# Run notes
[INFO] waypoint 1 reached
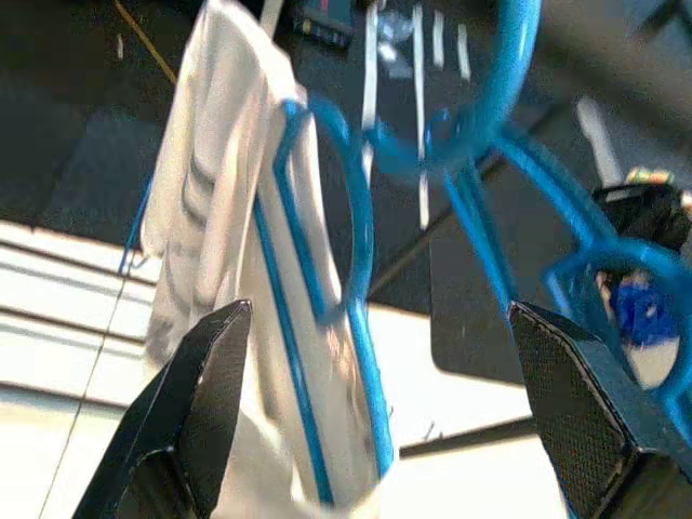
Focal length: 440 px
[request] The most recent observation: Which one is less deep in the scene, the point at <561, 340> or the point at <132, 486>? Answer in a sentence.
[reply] Of the point at <561, 340> and the point at <132, 486>, nearest the camera position is the point at <132, 486>.
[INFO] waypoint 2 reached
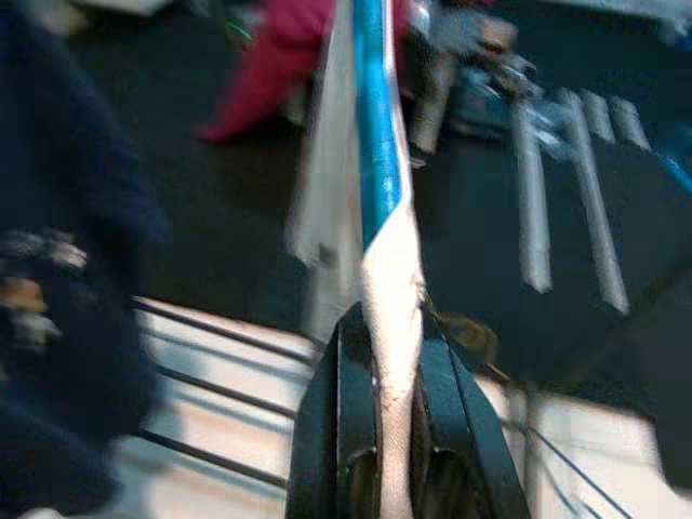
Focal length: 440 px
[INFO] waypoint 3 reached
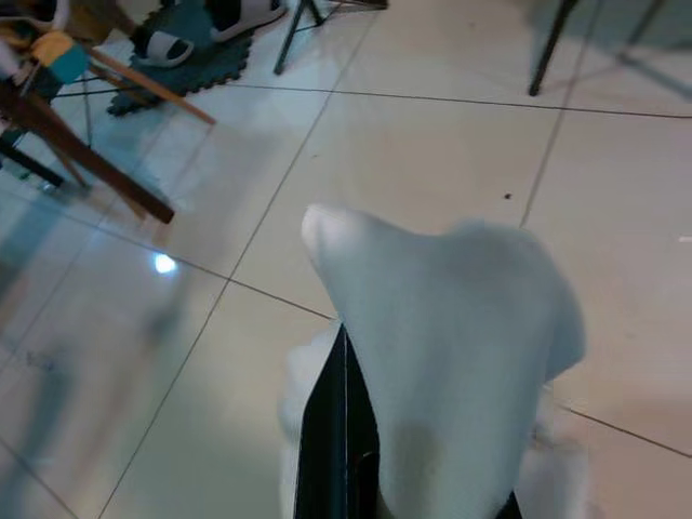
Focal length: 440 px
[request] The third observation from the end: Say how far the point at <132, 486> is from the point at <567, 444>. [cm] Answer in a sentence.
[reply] The point at <132, 486> and the point at <567, 444> sit about 7.4 cm from each other.
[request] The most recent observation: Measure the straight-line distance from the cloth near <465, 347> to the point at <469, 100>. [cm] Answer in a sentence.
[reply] In the real scene, the cloth near <465, 347> and the point at <469, 100> are separated by 95.0 cm, point to point.
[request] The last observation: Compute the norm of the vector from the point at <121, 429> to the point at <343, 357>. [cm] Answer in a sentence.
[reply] The distance of the point at <121, 429> from the point at <343, 357> is about 99.6 cm.
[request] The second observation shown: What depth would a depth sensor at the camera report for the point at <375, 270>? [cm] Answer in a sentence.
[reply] The point at <375, 270> lies at roughly 7.9 cm from the camera.
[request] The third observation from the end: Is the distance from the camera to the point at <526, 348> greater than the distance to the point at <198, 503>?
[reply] Yes
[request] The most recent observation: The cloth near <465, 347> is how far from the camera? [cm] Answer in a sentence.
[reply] The distance from the camera to the cloth near <465, 347> is 6.7 cm.
